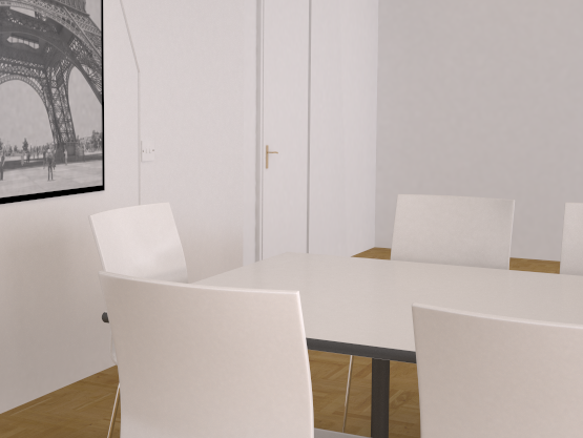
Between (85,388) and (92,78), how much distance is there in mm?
1423

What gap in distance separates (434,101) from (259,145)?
8.25 feet

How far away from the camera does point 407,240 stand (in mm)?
3799

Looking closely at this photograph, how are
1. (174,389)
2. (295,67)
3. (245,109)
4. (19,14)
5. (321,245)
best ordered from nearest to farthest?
1. (174,389)
2. (19,14)
3. (245,109)
4. (295,67)
5. (321,245)

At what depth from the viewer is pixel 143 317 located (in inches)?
77.8

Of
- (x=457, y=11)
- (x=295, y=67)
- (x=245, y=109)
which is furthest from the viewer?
(x=457, y=11)

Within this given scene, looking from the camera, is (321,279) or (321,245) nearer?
(321,279)

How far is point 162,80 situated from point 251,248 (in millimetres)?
1763

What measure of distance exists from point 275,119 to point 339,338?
14.1 ft

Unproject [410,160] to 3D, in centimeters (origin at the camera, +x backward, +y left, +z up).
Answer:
(-836, -106, 53)

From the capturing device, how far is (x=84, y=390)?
421cm

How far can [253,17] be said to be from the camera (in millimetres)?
6113

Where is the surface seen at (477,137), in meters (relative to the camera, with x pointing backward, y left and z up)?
(-8.09, -1.60, 0.71)

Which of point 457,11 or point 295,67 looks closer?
point 295,67

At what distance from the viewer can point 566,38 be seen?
25.3 ft

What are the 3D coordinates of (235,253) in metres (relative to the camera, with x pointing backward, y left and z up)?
(-5.72, 0.34, -0.21)

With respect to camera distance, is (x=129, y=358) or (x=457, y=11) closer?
(x=129, y=358)

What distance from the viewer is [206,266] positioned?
17.7 ft

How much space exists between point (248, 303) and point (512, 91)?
6513 mm

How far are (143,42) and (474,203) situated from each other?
193 centimetres

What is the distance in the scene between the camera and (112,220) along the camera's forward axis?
10.2 feet

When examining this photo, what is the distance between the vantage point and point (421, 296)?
2.80 metres

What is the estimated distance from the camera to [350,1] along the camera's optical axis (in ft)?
25.2
